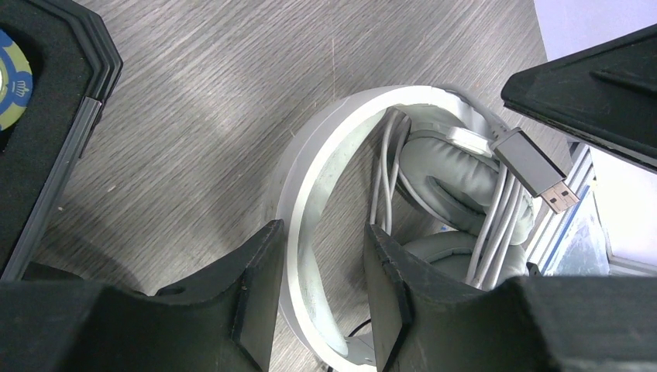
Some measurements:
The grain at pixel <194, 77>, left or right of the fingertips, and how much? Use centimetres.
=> Left 7 cm
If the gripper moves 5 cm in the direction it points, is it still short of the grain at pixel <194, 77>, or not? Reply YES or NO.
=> YES
